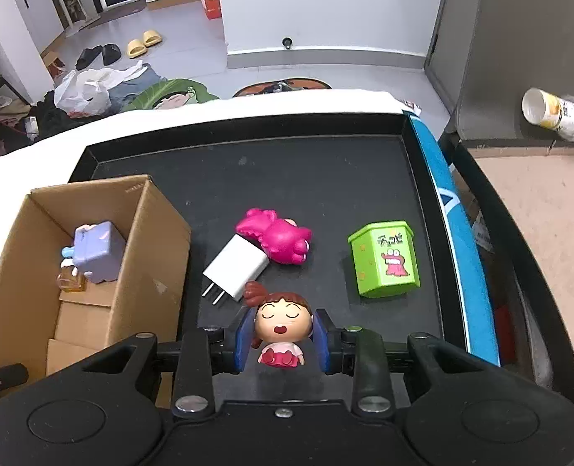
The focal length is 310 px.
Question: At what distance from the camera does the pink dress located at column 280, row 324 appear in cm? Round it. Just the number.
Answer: 13

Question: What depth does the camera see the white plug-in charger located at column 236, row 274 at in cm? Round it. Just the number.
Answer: 26

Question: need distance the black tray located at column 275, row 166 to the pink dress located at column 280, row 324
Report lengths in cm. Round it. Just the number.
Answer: 24

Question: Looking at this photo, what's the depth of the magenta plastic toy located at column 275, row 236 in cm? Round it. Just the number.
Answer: 26

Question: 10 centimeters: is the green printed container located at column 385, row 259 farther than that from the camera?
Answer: yes

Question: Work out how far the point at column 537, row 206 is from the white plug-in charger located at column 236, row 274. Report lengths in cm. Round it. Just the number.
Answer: 40

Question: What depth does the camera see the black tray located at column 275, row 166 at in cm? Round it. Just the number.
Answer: 34

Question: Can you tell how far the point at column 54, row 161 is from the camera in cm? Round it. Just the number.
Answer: 38

